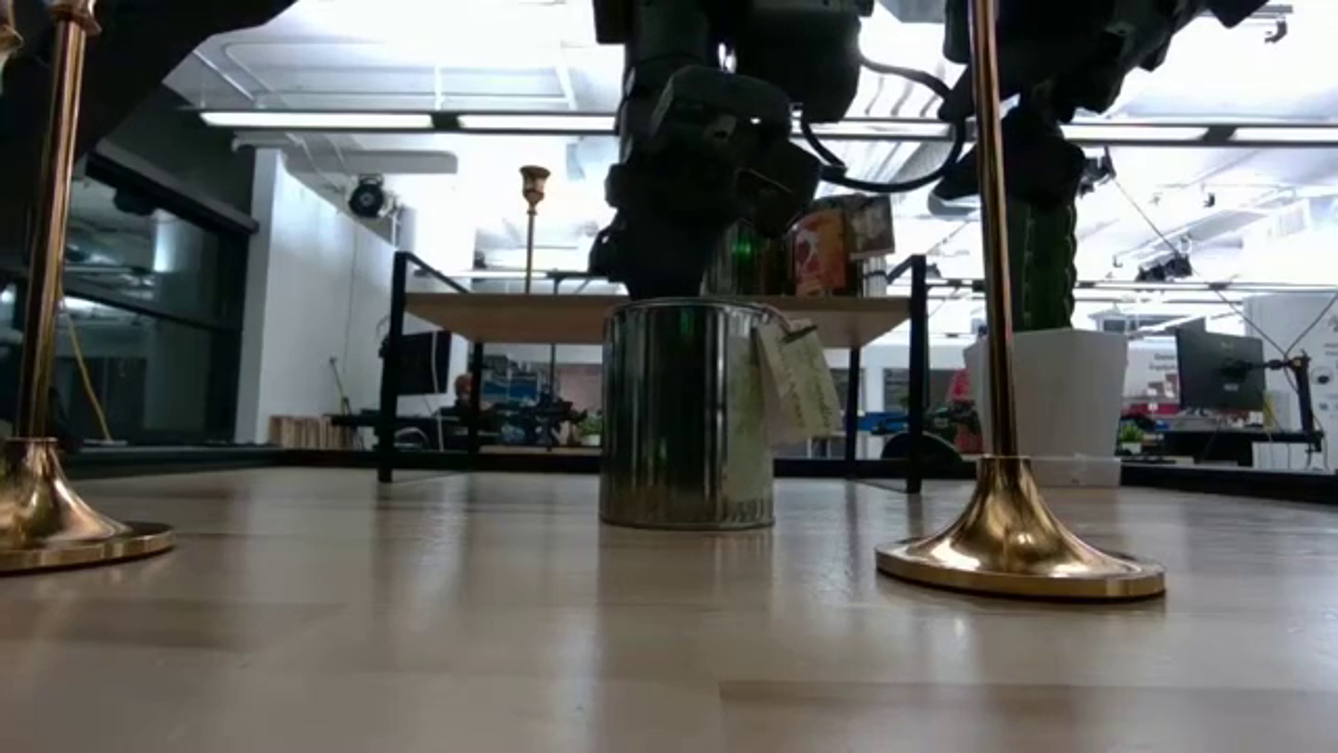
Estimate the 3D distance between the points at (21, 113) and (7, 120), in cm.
0.8
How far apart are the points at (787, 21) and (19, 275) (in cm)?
46.8
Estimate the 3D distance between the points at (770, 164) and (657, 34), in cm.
11.7
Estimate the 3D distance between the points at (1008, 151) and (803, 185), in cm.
13.1
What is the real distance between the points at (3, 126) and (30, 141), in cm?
1.2
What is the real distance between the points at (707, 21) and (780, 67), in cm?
4.8
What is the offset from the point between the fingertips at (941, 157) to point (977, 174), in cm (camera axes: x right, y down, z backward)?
2.9, 0.3, -2.1
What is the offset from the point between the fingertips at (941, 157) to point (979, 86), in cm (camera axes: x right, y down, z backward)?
0.7, -2.6, 2.9
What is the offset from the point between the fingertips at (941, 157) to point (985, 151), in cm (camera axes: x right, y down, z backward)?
3.8, -1.4, -3.1
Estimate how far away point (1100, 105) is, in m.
0.381
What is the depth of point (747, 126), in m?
0.286
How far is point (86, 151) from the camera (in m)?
0.398
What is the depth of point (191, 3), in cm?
38.3
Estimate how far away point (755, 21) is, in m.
0.371
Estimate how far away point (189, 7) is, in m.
0.384
